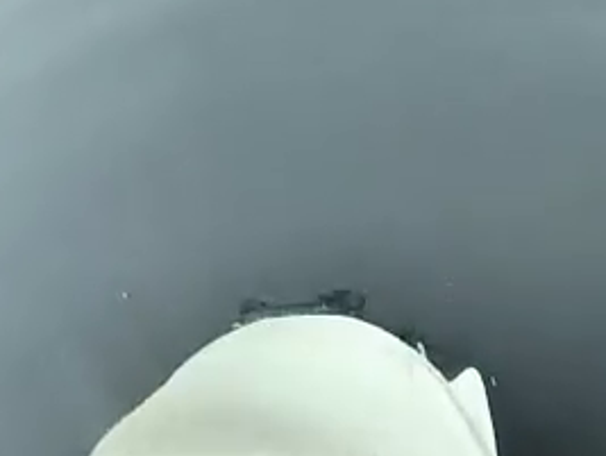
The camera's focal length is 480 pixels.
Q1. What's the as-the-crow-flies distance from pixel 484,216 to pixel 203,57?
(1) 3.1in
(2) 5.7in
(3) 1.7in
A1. 2

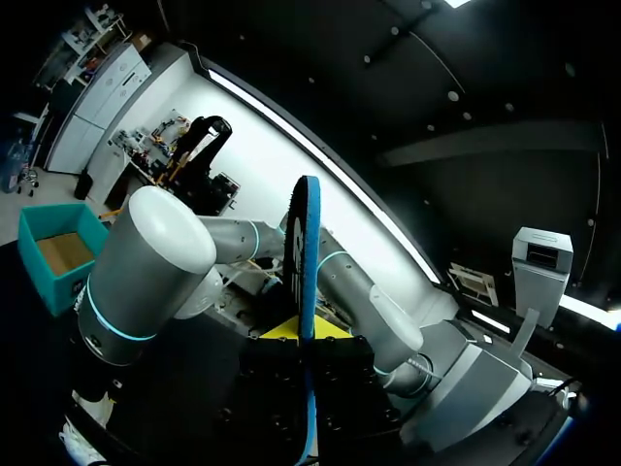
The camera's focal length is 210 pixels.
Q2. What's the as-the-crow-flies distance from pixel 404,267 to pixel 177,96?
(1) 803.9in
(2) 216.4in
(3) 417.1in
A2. 2

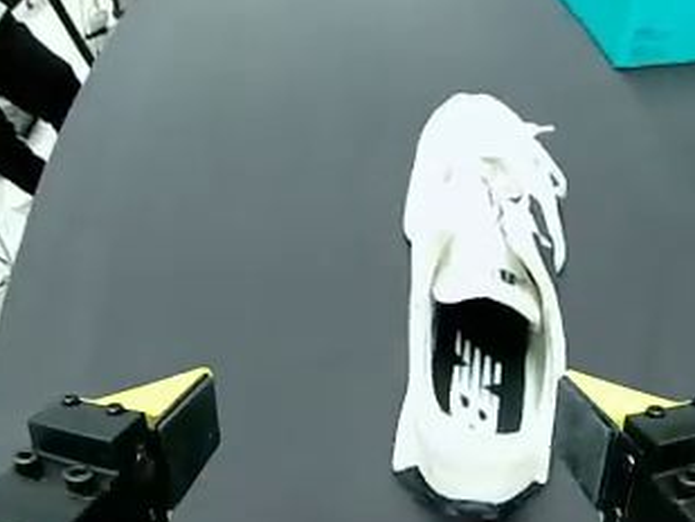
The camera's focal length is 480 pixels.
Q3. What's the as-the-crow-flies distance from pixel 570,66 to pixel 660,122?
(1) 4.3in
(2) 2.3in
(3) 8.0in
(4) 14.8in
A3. 1

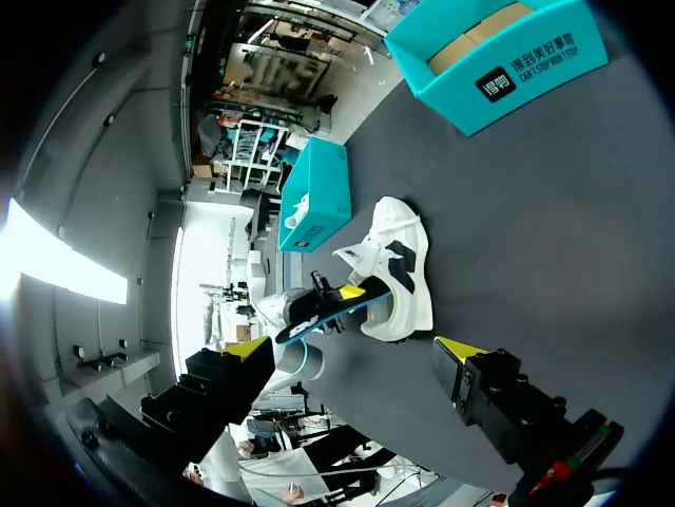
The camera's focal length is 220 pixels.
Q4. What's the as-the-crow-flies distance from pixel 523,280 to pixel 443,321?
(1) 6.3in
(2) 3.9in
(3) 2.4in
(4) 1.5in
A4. 1

